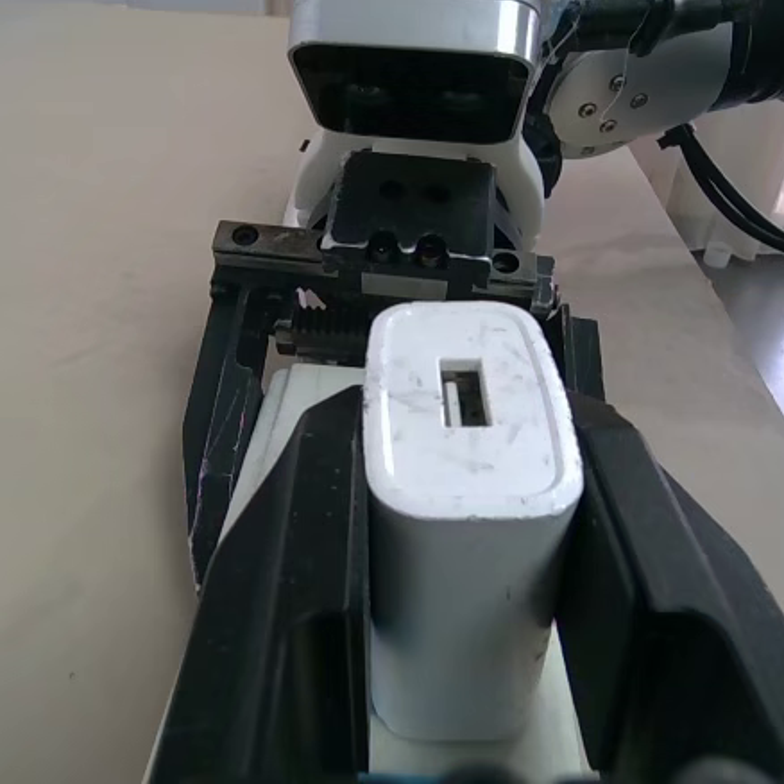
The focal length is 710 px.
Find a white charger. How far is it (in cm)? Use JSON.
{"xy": [469, 518], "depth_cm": 6.7}
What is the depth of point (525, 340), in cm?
9.0
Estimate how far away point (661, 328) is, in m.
0.25
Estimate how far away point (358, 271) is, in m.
0.15
